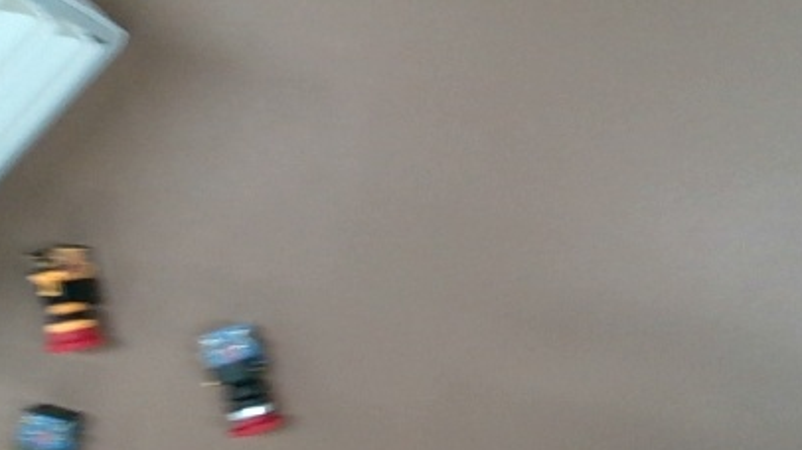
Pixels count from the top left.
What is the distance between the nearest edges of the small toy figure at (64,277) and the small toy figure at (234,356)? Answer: 7 centimetres
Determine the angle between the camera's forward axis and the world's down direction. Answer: 2 degrees
